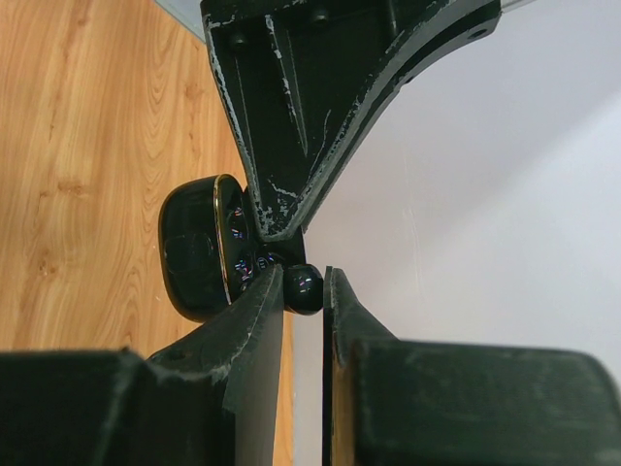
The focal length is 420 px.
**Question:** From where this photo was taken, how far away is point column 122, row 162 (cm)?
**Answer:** 51.0 centimeters

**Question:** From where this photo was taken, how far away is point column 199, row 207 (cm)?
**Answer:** 15.1 centimeters

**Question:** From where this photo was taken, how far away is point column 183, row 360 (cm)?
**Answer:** 7.2 centimeters

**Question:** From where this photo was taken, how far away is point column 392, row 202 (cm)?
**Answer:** 71.6 centimeters

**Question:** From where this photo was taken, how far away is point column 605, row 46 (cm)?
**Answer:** 59.7 centimeters

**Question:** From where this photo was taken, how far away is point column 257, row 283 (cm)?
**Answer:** 12.6 centimeters

